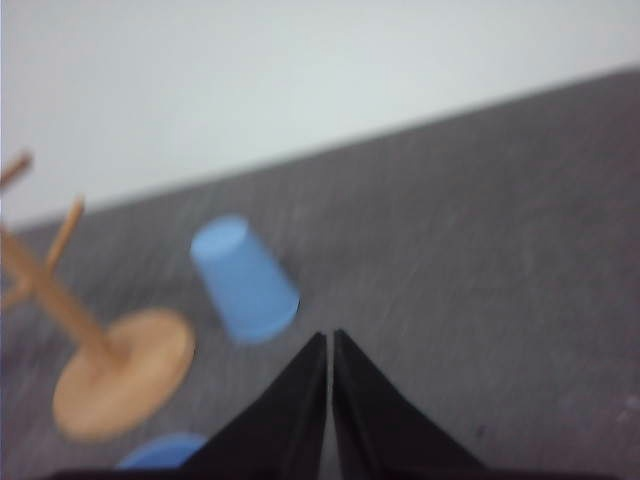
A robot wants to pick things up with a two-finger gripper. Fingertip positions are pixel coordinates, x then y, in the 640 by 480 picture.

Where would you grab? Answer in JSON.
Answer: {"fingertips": [[195, 288], [273, 245]]}

